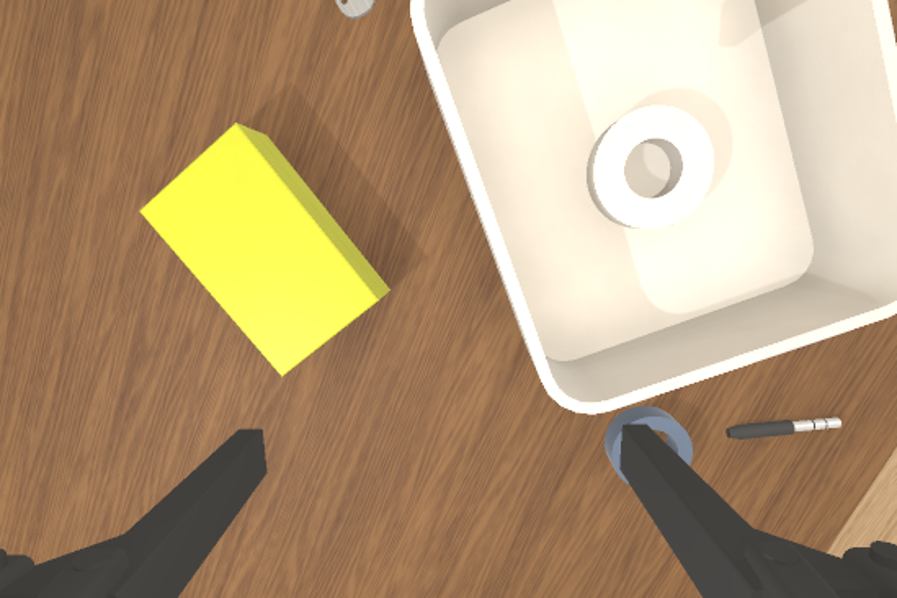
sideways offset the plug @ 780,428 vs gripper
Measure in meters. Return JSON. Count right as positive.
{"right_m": 0.210}

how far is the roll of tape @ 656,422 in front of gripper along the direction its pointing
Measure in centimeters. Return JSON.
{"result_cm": 19.0}

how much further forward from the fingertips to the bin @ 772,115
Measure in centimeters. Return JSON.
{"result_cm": 20.6}

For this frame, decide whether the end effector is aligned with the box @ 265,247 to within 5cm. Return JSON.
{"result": false}

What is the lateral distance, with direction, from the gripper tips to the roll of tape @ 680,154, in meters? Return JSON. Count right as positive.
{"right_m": 0.127}

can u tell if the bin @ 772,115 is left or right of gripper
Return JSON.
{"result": "right"}

